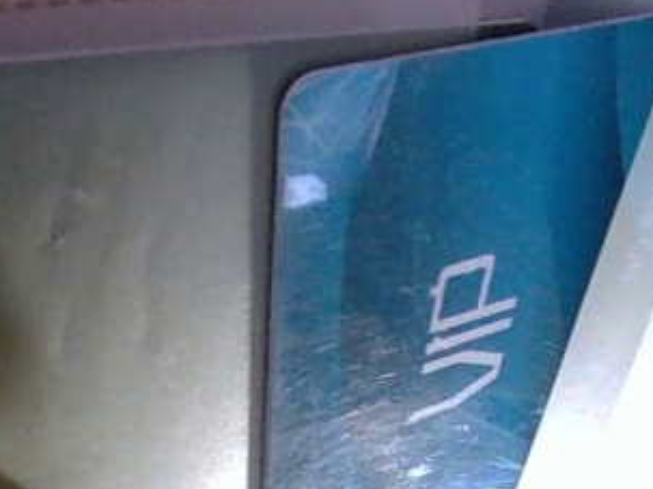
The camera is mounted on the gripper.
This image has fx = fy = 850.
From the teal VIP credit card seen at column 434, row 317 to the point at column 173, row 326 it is 0.029 metres.
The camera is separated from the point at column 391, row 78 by 0.076 metres.
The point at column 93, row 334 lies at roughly 0.075 metres from the camera.
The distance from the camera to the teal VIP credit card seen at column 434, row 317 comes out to 0.092 metres.
